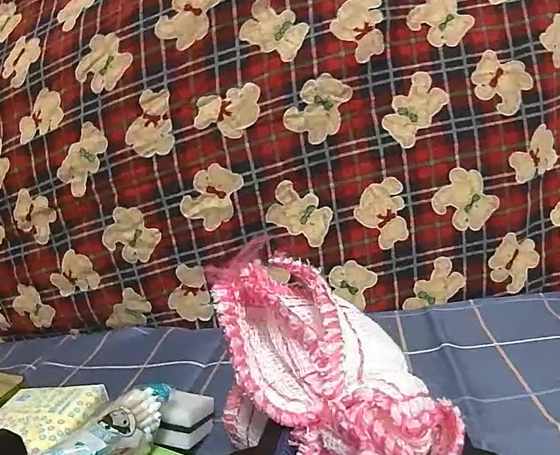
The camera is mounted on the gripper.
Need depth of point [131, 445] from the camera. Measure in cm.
19.5 cm
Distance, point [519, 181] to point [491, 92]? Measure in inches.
4.2 in
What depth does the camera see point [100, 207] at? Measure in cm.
49.2 cm
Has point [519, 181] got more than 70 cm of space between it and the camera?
no
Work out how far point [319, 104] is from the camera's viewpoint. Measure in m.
0.450 m
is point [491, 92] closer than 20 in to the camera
yes
